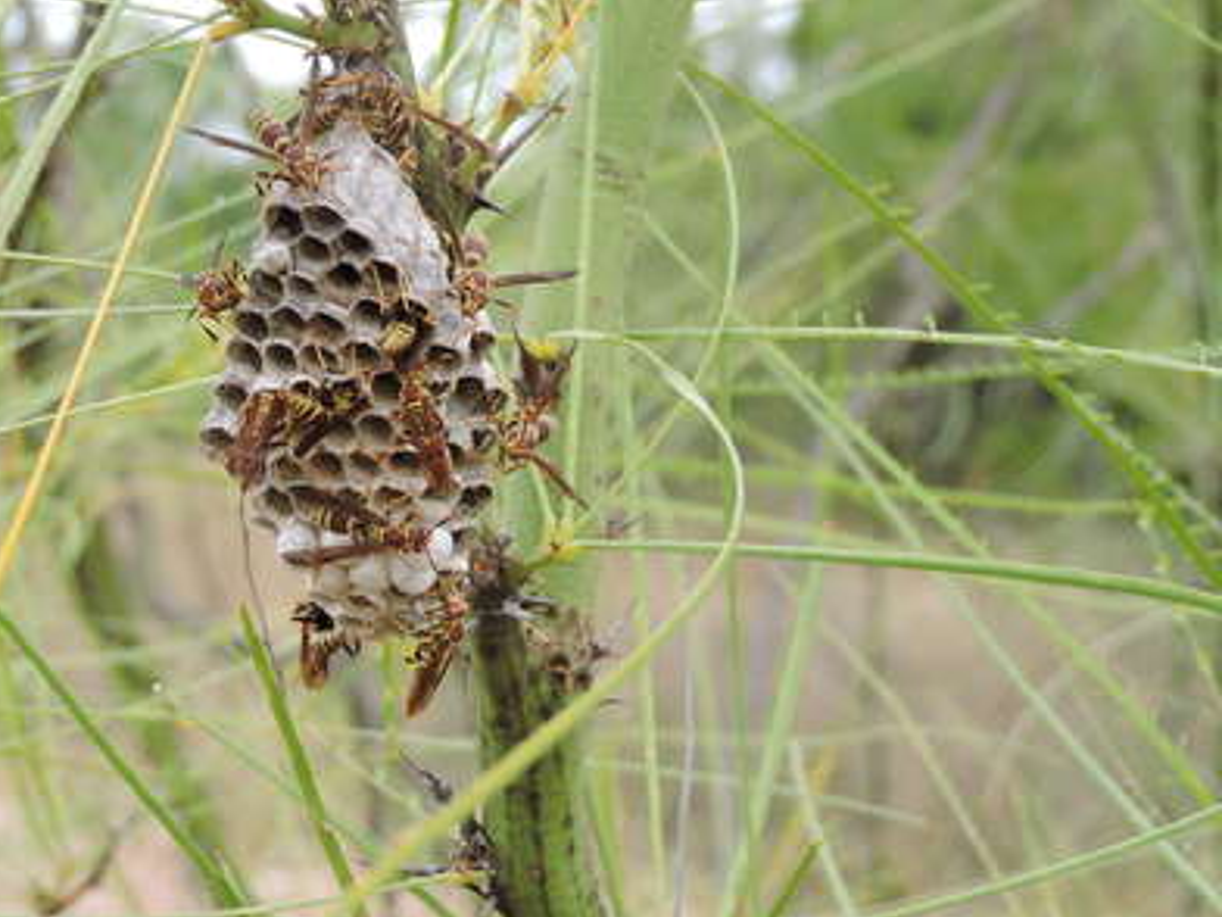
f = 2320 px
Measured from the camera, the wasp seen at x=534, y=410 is 33.5cm away.
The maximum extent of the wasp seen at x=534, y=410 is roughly 1.8cm.
